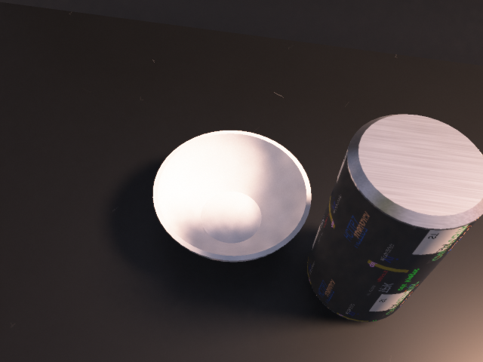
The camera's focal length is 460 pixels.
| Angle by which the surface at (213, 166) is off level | 48° |
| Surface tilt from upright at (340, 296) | 0° |
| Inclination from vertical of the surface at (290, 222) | 34° |
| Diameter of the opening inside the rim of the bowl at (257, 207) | 9.6 cm |
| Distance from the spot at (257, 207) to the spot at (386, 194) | 14.4 cm |
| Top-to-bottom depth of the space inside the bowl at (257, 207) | 3.4 cm |
